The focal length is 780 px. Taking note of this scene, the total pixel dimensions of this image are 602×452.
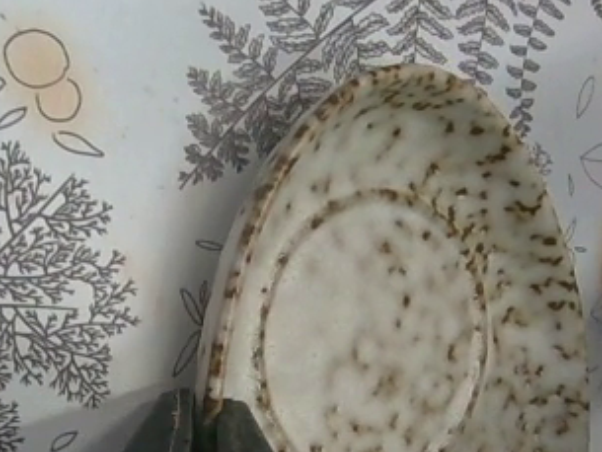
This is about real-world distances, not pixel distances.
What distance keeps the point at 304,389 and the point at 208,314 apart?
3.2 centimetres

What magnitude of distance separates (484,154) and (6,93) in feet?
0.338

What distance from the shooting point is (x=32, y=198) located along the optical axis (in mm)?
130

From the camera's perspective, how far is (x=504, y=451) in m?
0.196

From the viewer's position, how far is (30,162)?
13.0cm

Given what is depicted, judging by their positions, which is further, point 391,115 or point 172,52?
point 391,115

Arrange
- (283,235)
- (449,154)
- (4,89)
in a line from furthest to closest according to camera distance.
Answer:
(449,154)
(283,235)
(4,89)

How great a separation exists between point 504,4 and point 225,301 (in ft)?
0.371

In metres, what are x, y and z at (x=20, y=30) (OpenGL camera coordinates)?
(-0.047, 0.032, -0.129)

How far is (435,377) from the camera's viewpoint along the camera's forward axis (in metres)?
0.183

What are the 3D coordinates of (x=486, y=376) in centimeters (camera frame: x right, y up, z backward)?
(4.5, -3.7, -19.2)

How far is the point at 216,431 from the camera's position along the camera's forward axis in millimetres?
134

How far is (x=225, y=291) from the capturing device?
0.139 metres

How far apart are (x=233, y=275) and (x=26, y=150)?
42mm

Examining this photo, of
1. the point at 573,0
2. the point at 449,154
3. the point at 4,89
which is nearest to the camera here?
the point at 4,89

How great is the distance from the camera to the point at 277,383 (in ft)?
0.514

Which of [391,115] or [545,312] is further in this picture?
[545,312]

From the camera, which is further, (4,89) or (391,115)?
(391,115)

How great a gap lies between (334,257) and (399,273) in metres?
0.019

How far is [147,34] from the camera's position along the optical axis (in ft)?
0.470

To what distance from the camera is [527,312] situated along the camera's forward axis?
19.7cm

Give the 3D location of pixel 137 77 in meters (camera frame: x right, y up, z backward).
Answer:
(-0.030, 0.027, -0.142)

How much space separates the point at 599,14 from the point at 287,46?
109mm
